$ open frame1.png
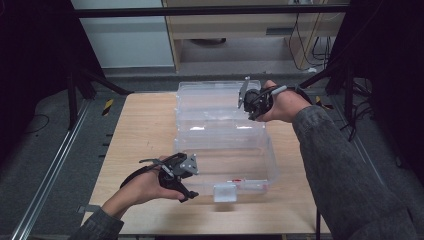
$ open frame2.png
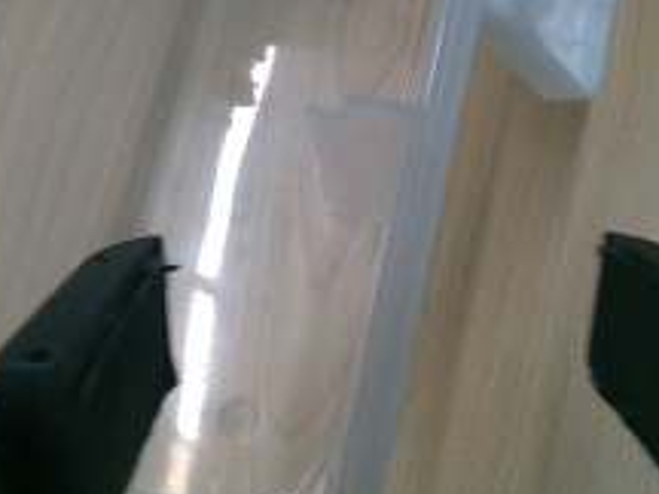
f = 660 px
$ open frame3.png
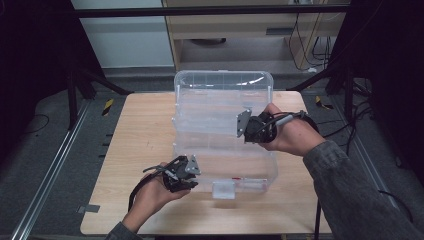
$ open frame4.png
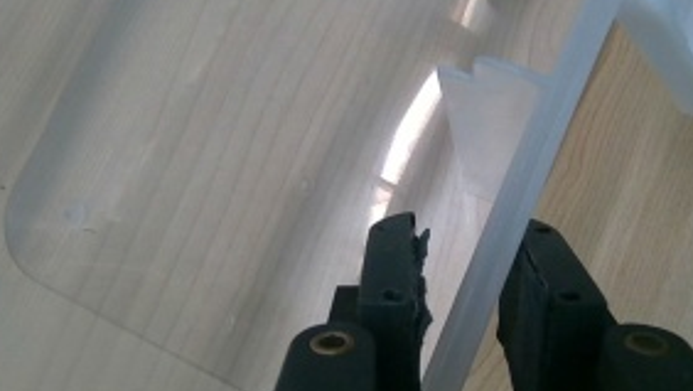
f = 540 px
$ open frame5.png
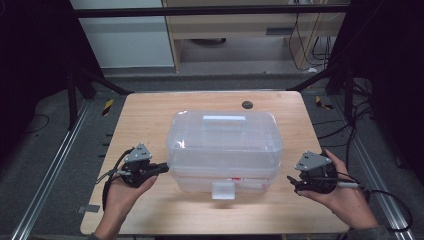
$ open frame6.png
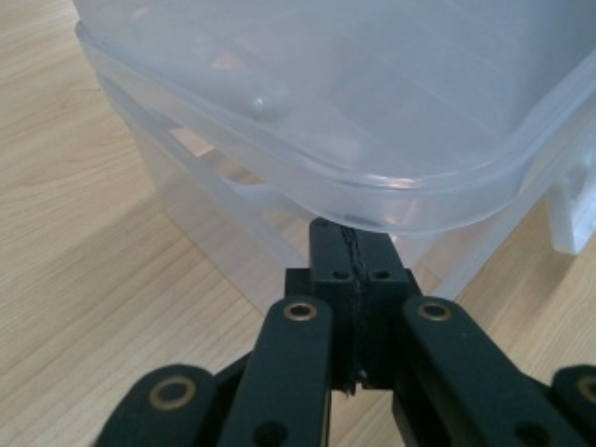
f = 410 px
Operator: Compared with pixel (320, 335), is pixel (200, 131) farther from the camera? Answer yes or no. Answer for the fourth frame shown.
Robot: yes
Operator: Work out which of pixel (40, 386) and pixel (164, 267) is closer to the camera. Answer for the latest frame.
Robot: The nearer one is pixel (40, 386).
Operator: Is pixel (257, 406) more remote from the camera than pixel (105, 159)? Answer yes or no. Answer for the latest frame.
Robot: no
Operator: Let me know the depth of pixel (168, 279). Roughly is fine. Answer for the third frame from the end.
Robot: Roughly 0.19 m.
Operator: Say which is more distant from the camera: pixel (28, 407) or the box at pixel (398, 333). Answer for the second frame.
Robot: It would be the box at pixel (398, 333).
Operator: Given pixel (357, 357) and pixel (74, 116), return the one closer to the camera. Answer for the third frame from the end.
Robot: Should be pixel (357, 357).
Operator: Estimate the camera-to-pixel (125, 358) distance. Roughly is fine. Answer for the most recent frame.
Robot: About 0.21 m from the camera.
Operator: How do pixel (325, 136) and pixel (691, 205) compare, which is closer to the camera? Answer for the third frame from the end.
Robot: Looks like pixel (691, 205).
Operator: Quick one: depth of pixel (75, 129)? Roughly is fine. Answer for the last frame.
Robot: That's 0.29 m.
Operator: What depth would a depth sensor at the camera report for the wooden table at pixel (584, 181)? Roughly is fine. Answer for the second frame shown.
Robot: Estimated at 0.20 m.
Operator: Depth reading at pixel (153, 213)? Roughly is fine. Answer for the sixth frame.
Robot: Maybe 0.26 m.
